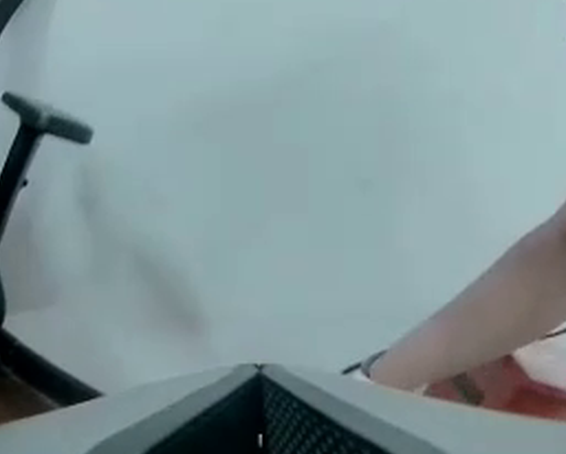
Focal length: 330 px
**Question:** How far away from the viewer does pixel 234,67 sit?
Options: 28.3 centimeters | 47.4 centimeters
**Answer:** 47.4 centimeters

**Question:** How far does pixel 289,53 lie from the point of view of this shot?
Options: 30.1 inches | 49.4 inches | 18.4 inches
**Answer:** 18.4 inches

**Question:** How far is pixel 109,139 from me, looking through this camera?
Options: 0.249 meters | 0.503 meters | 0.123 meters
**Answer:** 0.503 meters

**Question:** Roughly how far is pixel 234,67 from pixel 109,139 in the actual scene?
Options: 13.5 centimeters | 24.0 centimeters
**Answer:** 24.0 centimeters

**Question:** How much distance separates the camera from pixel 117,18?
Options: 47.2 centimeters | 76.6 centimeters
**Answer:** 47.2 centimeters

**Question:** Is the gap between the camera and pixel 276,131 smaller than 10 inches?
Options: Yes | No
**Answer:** No

